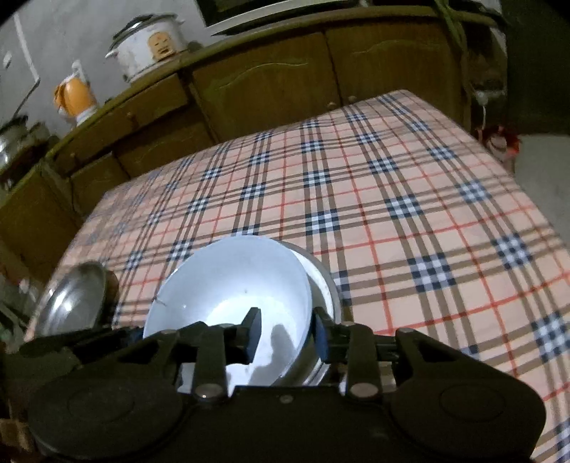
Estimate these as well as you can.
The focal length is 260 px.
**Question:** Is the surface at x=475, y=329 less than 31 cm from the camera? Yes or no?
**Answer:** yes

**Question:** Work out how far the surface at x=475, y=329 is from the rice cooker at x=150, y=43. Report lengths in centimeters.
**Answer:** 103.5 cm

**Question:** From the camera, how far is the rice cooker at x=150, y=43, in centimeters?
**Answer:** 58.3 cm

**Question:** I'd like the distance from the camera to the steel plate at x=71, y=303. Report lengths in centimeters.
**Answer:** 34.7 cm

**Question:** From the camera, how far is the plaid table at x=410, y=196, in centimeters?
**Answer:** 29.1 cm

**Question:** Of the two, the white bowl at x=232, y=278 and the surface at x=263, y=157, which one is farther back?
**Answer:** the surface at x=263, y=157

